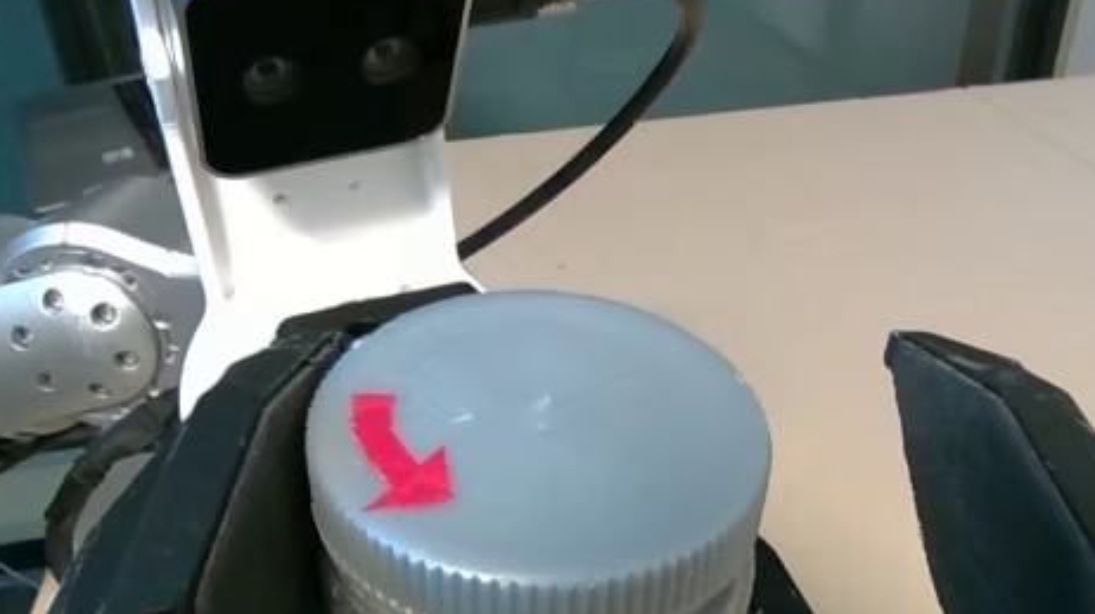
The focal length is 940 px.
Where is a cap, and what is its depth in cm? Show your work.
Pixel: (536, 444)
Endpoints: (309, 470), (766, 470)
Size in pixels = 766 - 309 = 457 px
Real size ≈ 4.7 cm
Depth = focal length × real size / size in pixels = 940 × 4.7 / 457 = 9.7 cm
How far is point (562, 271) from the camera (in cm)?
54.1
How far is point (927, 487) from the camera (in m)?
0.11
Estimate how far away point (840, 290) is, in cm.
49.6
